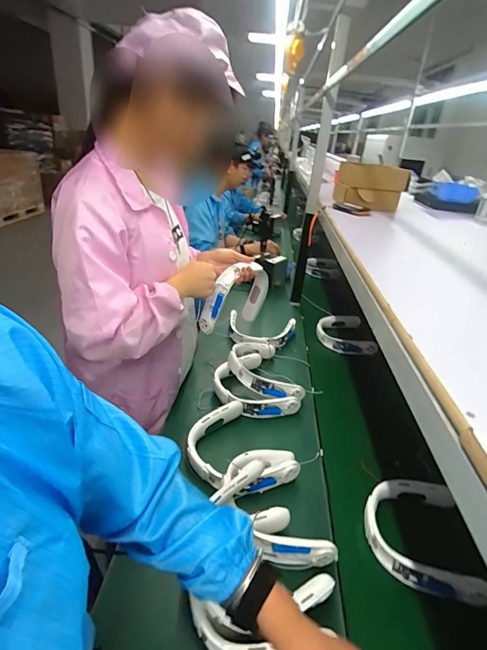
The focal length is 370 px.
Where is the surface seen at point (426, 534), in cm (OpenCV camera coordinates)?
(36.0, 41.2, 72.0)

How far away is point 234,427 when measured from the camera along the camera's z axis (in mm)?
939

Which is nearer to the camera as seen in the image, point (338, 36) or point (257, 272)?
point (257, 272)

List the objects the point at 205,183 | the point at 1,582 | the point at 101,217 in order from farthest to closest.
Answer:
the point at 205,183
the point at 101,217
the point at 1,582

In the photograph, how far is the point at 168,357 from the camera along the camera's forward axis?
0.898 meters

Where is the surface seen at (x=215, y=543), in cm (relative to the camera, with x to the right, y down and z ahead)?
(-3.0, 23.2, 38.9)

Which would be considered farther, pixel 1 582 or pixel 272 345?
pixel 272 345

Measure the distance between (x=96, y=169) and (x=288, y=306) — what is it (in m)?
1.179

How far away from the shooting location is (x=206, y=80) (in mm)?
669

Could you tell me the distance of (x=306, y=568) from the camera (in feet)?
2.085

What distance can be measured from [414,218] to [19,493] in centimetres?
143.3

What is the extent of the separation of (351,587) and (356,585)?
0.010 meters

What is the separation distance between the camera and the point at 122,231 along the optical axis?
2.189 feet

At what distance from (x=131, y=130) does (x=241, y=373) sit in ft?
2.108

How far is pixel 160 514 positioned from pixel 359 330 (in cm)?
123.5

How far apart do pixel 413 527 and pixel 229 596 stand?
0.532m

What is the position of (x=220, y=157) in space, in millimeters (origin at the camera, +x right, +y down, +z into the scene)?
(-51, -370, 809)

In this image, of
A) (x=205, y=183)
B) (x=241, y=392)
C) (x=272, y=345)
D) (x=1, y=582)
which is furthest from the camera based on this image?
(x=272, y=345)

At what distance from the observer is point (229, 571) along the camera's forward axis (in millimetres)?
373

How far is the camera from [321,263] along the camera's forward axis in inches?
84.15

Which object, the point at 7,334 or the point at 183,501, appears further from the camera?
the point at 183,501

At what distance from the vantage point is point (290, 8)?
1.384m

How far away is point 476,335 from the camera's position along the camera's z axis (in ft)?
2.190
